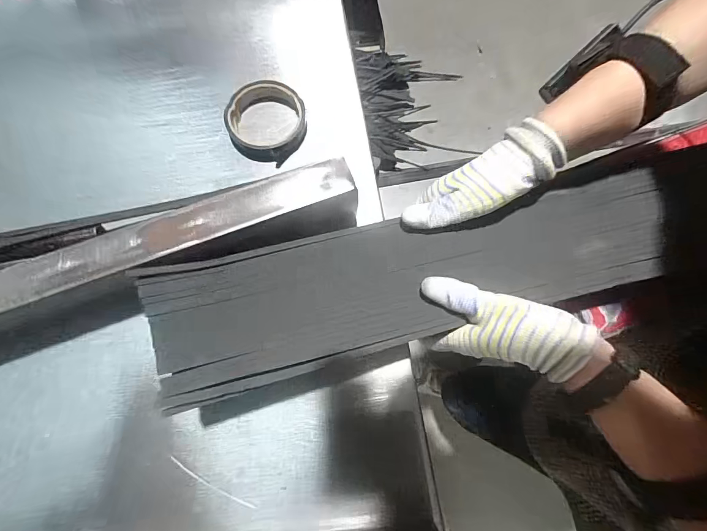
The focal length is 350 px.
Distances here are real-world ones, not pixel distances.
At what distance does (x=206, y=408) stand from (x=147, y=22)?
1.557ft

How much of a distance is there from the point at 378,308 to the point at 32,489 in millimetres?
372

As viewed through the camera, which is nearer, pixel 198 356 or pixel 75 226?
pixel 198 356

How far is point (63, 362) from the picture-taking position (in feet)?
1.18

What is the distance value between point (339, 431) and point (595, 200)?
0.34 meters

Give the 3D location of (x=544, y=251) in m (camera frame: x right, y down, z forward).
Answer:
(0.179, -0.013, 0.328)

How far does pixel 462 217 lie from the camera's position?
30.8 centimetres

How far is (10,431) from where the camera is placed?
0.35 metres

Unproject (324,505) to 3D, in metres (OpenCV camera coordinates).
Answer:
(-0.027, 0.226, 0.330)

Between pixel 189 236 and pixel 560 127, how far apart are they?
32.0cm

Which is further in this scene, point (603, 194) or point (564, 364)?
point (603, 194)

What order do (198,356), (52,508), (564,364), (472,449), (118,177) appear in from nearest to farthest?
(564,364) < (198,356) < (52,508) < (118,177) < (472,449)

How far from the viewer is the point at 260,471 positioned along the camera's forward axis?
1.112ft

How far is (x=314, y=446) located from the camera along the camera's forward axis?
0.34m

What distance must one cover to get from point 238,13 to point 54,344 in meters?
0.45

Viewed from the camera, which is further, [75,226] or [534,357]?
[75,226]

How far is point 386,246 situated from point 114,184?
32.1 cm

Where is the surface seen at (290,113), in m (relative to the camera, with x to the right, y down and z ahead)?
(-0.076, -0.183, 0.422)

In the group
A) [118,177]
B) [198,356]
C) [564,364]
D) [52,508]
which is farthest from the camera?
[118,177]

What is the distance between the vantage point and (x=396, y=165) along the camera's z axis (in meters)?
1.29

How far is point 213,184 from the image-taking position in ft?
1.32

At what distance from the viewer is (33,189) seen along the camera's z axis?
0.41 metres

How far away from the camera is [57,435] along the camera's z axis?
343 millimetres
